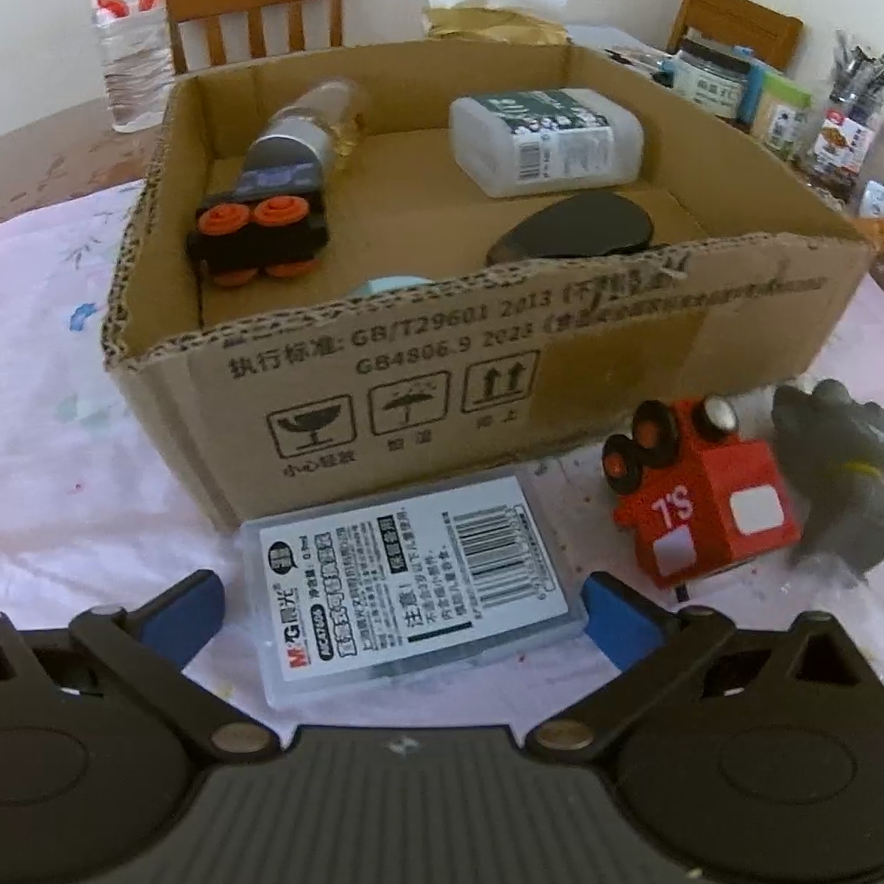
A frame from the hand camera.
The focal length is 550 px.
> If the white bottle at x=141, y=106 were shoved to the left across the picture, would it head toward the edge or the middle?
The edge
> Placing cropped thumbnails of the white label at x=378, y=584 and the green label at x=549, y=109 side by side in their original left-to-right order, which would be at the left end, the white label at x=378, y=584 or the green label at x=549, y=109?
The white label
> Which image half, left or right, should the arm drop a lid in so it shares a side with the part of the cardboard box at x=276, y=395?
Left
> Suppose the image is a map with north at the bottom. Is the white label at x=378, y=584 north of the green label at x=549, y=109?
Yes
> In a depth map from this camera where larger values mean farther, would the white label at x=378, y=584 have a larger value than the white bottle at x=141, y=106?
No
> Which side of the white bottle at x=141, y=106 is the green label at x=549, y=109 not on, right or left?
Left
